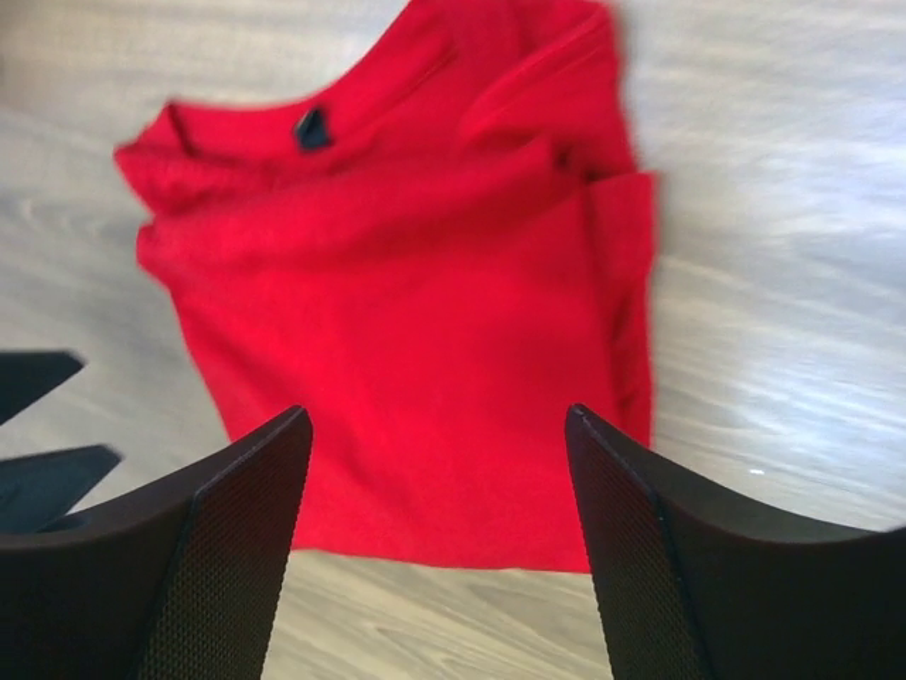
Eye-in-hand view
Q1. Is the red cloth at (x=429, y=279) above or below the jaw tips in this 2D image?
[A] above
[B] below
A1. A

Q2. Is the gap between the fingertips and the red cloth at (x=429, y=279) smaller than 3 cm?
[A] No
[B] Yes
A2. A

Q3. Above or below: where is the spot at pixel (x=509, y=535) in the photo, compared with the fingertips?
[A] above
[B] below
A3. B

